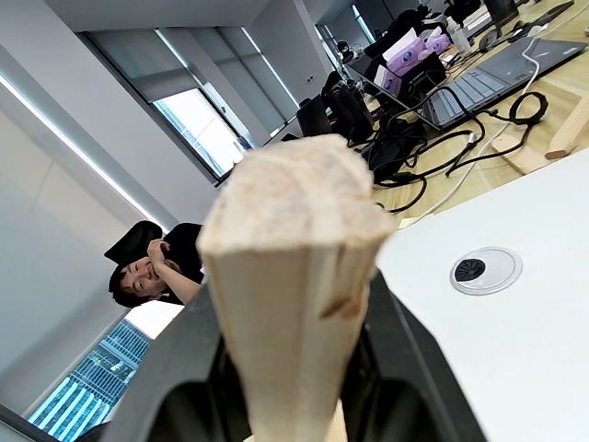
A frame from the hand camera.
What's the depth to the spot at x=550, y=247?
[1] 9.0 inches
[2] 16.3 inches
[1]
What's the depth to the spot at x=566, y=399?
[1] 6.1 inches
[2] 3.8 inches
[1]
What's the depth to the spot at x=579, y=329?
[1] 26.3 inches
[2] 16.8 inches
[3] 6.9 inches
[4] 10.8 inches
[3]
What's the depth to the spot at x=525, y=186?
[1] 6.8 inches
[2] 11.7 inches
[2]
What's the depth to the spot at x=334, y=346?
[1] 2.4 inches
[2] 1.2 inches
[1]
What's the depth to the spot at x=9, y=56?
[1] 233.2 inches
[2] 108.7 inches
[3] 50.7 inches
[3]
